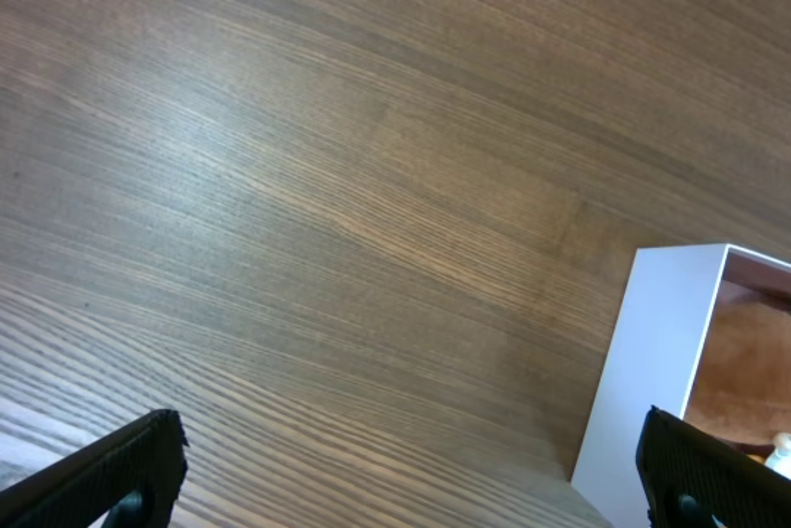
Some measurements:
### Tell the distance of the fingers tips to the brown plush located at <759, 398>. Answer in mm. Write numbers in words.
three hundred millimetres

